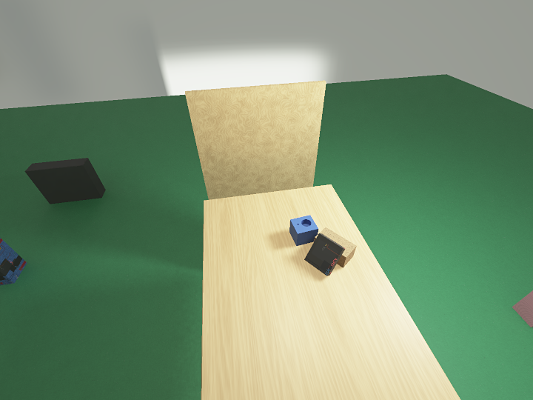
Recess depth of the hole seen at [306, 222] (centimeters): 2.3
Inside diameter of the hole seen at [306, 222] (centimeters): 3.5
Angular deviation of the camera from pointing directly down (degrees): 49
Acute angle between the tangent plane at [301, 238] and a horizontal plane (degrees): 90
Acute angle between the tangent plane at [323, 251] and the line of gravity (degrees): 43
